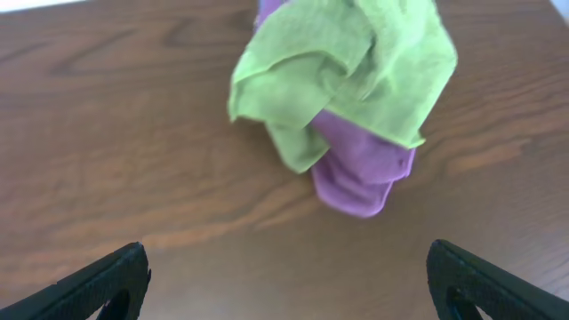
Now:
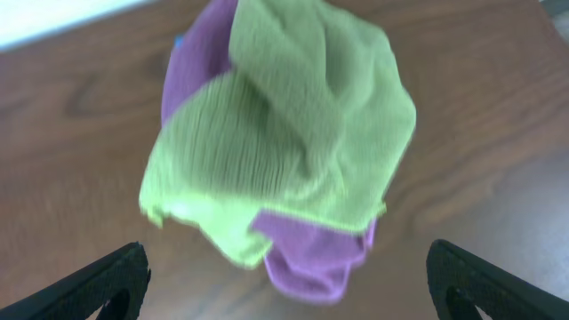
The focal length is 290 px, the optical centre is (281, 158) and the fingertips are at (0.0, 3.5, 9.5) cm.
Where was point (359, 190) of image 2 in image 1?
[405, 110]
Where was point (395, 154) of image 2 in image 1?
[438, 82]
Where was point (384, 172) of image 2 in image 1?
[428, 97]
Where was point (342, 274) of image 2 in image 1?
[382, 191]
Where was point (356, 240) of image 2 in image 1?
[397, 161]
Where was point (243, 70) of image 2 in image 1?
out of view
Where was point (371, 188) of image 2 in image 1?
[416, 108]
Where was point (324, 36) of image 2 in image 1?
out of view
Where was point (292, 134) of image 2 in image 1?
[367, 26]
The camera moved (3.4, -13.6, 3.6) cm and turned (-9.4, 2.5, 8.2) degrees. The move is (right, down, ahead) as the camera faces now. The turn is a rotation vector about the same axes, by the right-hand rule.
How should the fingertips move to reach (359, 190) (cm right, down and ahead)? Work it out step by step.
Same point in image 1: (405, 110)
Lens distortion: small
Corrected for the turn = (405, 110) rotated by (9.4, -2.5, -8.2) degrees = (384, 44)
Parallax in y = 44 − 190 = -146 px
Pixels from centre = 44 − 158 = -114 px
Depth = (focal length × move down − pixels from centre × move ahead) ÷ parallax = (290 × (-13.6) − (-114) × 3.6) ÷ (-146) = (-3944 − (-410.4)) ÷ (-146) = -3533.6 ÷ (-146) = 24.2 cm
Right of the camera = (x − centre x) × depth ÷ focal length = (359 − 281) × 24.2 ÷ 290 = 6.5 cm
Down from the camera = (y − centre y) × depth ÷ focal length = (190 − 158) × 24.2 ÷ 290 = 2.7 cm
From the fingertips = (right, down, depth) − fingertips = (6.5, 2.7, 24.2) − (0.0, 3.5, 9.5) = (6.5, -0.8, 14.7) cm
Between the fingers? no
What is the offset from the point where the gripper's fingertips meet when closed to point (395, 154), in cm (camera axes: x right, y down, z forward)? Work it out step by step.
Same point in image 1: (438, 82)
Lens distortion: small
Corrected for the turn = (438, 82) rotated by (9.4, -2.5, -8.2) degrees = (415, 9)
Parallax in y = 9 − 154 = -145 px
Pixels from centre = 9 − 158 = -149 px
Depth = (focal length × move down − pixels from centre × move ahead) ÷ parallax = (290 × (-13.6) − (-149) × 3.6) ÷ (-145) = (-3944 − (-536.4)) ÷ (-145) = -3407.6 ÷ (-145) = 23.5 cm
Right of the camera = (x − centre x) × depth ÷ focal length = (395 − 281) × 23.5 ÷ 290 = 9.2 cm
Down from the camera = (y − centre y) × depth ÷ focal length = (154 − 158) × 23.5 ÷ 290 = -0.3 cm
From the fingertips = (right, down, depth) − fingertips = (9.2, -0.3, 23.5) − (0.0, 3.5, 9.5) = (9.2, -3.8, 14.0) cm
Between the fingers? no
